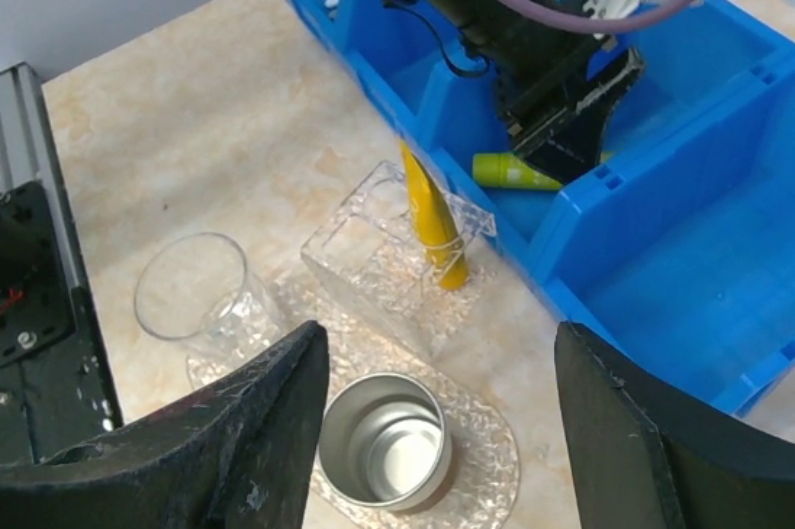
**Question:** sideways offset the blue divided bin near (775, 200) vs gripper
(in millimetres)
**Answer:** That's 252mm to the right.

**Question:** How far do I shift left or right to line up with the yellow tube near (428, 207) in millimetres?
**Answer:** 17mm to the left.

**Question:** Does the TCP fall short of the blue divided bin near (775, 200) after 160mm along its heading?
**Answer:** Yes

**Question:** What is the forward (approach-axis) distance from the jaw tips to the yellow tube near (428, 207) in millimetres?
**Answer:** 202mm along the approach axis.

